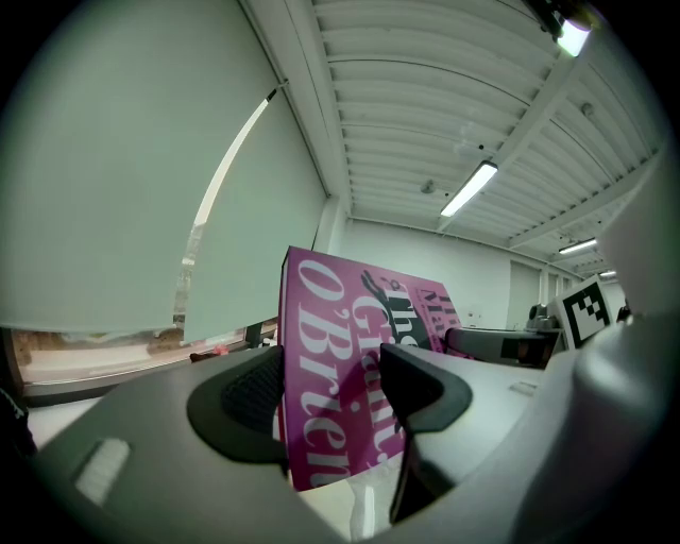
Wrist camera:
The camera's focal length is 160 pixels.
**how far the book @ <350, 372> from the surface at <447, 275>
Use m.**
Roughly 3.732 meters

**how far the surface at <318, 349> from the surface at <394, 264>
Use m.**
Roughly 3.359 meters

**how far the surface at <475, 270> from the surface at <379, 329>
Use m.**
Roughly 4.112 meters

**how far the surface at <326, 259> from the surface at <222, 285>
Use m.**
Roughly 1.008 meters

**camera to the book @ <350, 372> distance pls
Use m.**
Roughly 0.093 meters

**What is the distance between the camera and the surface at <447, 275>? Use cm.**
Roughly 296.5 centimeters

